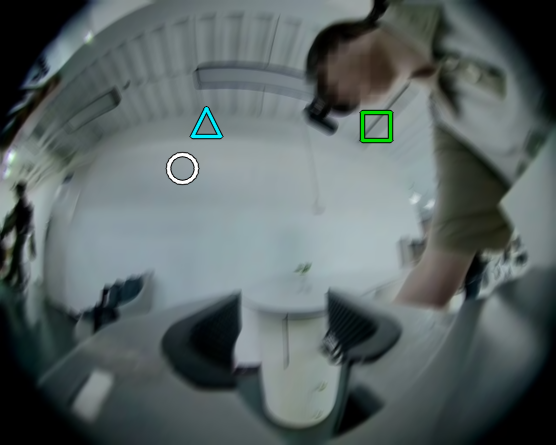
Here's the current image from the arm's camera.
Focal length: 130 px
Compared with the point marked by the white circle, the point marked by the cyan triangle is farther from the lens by 0.19 m.
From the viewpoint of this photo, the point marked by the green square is 1.27 m away.
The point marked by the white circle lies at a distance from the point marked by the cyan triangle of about 0.68 m.
